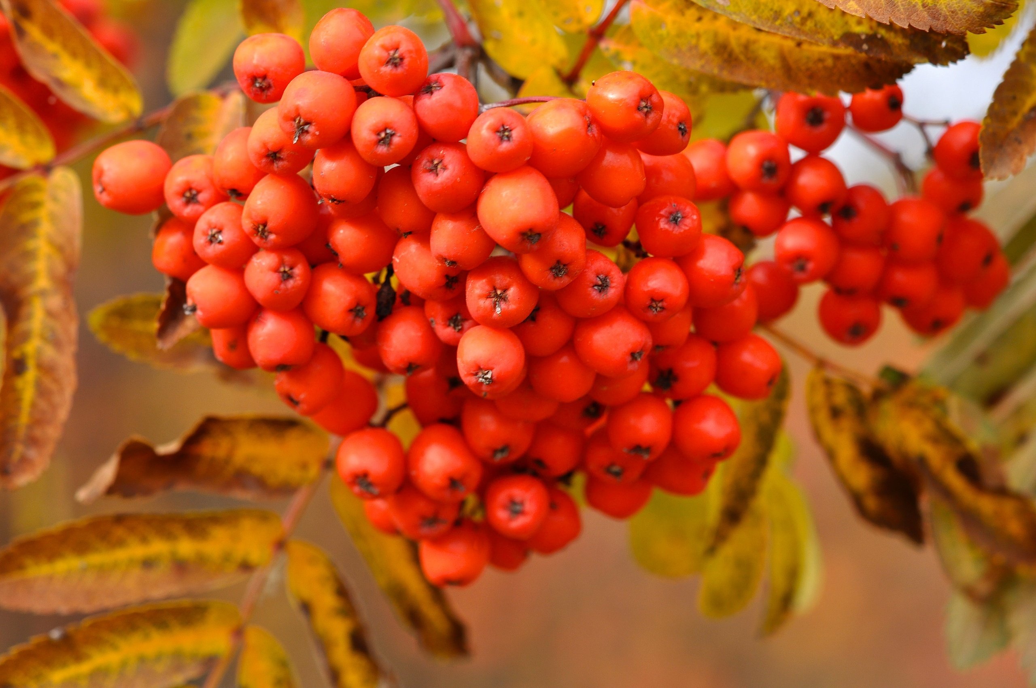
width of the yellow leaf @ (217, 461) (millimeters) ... 10
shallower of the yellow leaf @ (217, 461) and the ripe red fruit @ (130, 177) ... ripe red fruit
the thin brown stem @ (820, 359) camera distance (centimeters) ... 16
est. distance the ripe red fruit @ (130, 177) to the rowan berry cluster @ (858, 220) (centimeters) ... 9
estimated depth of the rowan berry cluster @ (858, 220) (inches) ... 5
